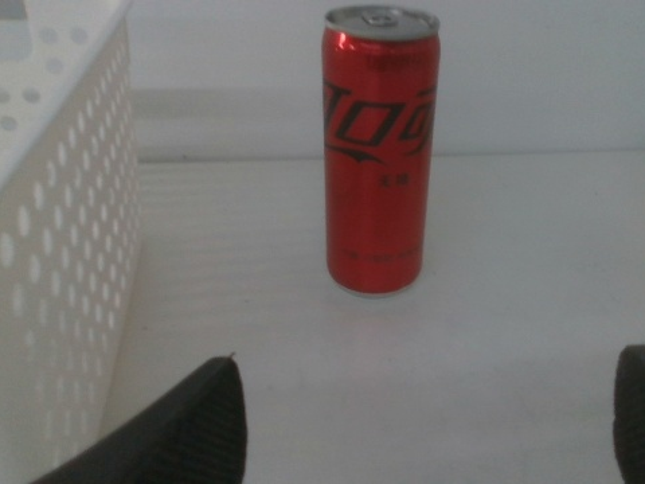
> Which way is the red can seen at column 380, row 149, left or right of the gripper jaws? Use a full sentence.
The red can seen at column 380, row 149 is positioned to the gripper's left.
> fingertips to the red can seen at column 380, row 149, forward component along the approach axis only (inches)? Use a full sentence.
The forward offset of the red can seen at column 380, row 149 from the gripper's fingertips along the approach axis is 7.2 in.
